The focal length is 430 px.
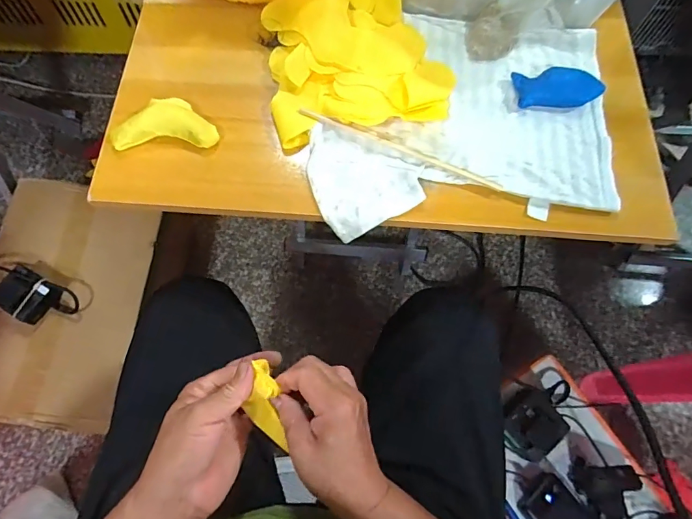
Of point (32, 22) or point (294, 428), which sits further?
point (32, 22)

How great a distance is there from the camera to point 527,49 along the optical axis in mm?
524

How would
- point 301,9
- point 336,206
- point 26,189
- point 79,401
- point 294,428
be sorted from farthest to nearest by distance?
1. point 26,189
2. point 79,401
3. point 301,9
4. point 336,206
5. point 294,428

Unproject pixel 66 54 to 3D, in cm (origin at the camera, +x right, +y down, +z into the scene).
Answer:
(-72.4, -53.1, 108.0)

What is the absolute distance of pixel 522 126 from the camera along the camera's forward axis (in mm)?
485

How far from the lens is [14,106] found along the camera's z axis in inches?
39.82

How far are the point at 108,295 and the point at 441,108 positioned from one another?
60.4cm

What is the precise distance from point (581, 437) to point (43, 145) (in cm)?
127.2

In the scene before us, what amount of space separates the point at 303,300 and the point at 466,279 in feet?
1.181

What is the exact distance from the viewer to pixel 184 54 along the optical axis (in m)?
0.498

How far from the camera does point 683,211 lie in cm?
106.8

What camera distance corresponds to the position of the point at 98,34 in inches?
41.57

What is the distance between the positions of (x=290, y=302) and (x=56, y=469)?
20.89 inches

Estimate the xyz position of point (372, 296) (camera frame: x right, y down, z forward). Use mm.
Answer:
(57, 79, 936)

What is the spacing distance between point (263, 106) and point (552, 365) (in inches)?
22.85

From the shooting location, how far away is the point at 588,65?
1.717 ft

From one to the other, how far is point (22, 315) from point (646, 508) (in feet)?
3.220

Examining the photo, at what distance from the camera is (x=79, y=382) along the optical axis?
67.3cm

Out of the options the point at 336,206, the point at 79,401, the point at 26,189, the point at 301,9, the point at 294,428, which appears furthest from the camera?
the point at 26,189

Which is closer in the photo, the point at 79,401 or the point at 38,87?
the point at 79,401

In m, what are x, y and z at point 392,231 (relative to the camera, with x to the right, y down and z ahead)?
(0.102, -0.063, 0.961)

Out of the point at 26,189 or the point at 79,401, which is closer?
the point at 79,401

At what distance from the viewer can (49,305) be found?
68.4 cm
